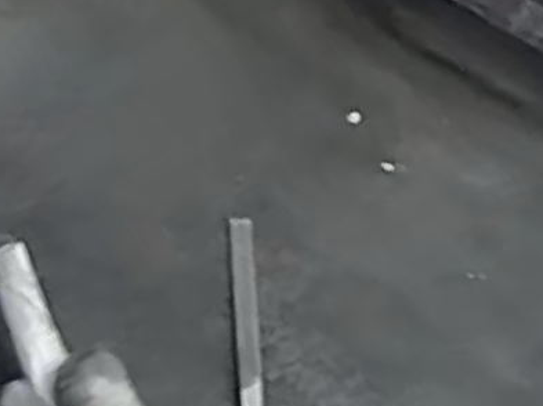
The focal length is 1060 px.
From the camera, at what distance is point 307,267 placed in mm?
487

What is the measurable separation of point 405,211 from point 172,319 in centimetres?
12.0

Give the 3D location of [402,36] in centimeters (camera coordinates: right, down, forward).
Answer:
(6.3, -8.0, 52.3)

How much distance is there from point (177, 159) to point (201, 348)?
0.09 meters

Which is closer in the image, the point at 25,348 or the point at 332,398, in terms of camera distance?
the point at 25,348

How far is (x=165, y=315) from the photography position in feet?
1.55

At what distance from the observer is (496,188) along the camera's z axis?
0.50 metres

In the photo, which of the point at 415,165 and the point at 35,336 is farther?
the point at 415,165

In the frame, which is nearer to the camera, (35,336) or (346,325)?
(35,336)

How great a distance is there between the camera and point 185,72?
51.1cm

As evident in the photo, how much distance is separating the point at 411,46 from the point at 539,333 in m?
0.15

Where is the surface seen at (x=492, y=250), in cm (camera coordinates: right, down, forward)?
(10.1, 2.2, 49.2)

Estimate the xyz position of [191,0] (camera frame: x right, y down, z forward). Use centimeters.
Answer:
(-3.9, -9.9, 52.4)

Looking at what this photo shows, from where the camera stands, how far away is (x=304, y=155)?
50.4cm

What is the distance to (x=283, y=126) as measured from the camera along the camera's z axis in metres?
0.51

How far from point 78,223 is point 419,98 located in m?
0.17

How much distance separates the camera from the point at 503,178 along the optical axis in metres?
0.50

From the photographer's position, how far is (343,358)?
476 mm

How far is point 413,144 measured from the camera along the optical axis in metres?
0.51

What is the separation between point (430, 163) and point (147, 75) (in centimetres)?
14.1

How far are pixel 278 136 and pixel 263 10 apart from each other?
0.07m
